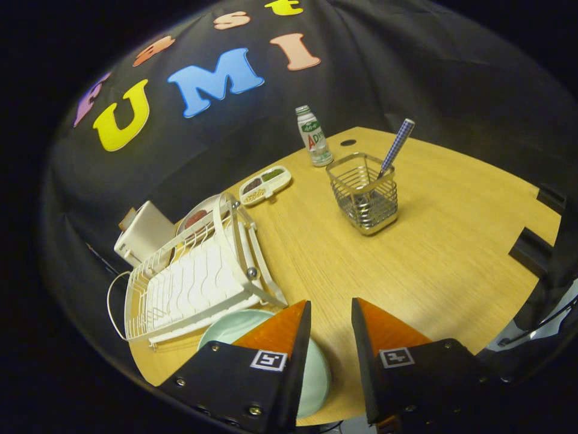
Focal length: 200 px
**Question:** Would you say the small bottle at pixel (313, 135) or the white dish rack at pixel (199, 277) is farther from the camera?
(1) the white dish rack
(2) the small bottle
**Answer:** 2

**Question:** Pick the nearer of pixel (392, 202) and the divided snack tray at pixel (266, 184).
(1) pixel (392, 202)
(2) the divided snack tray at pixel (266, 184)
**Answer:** 1

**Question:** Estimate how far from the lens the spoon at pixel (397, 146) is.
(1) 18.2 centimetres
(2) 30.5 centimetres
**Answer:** 1

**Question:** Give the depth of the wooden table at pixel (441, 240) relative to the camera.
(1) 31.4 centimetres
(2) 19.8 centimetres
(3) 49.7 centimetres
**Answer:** 2

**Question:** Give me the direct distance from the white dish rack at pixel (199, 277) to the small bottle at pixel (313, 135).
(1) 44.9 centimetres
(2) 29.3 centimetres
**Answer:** 1

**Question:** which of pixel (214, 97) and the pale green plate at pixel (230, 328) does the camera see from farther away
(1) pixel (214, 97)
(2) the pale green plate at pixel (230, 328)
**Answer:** 1

